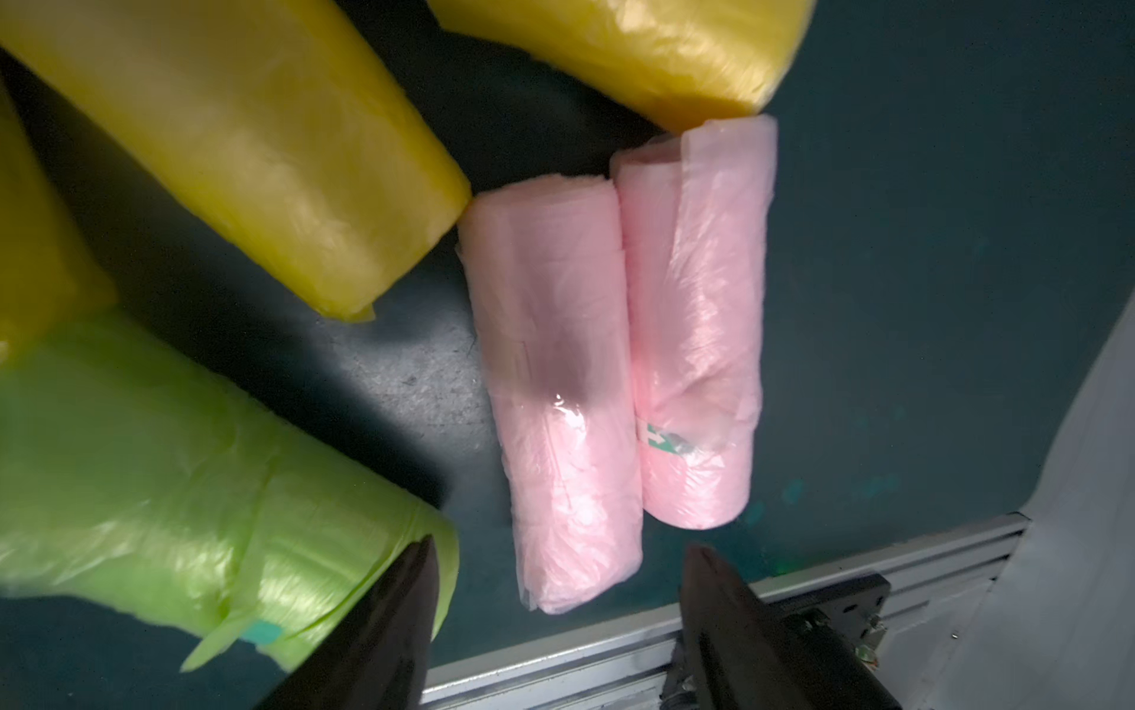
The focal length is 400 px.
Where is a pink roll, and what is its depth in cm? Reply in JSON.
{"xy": [695, 183], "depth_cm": 10.6}
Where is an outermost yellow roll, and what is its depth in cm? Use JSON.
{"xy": [246, 94], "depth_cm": 7.4}
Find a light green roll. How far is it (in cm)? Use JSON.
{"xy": [179, 511], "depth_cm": 9.3}
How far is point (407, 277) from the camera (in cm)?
13.6
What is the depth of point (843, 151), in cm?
17.7
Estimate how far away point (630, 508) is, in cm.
15.3
